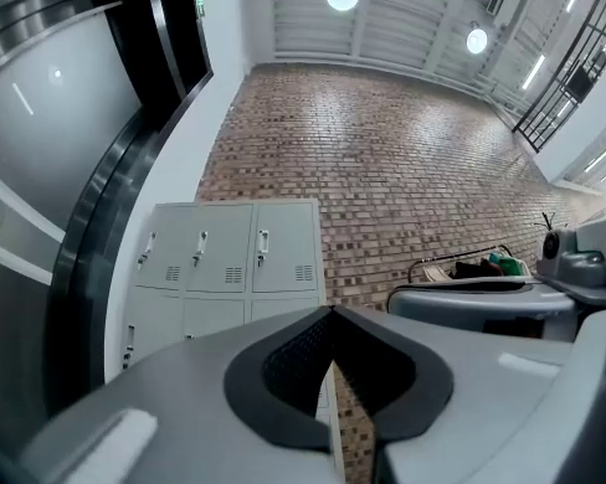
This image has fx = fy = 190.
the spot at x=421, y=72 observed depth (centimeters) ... 265.4
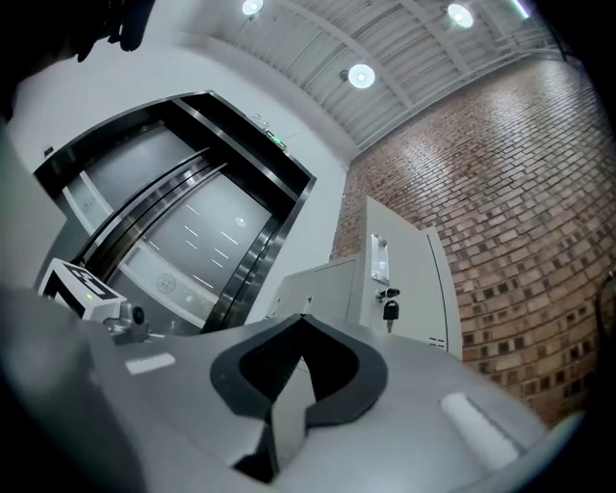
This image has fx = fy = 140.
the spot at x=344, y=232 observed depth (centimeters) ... 161.0
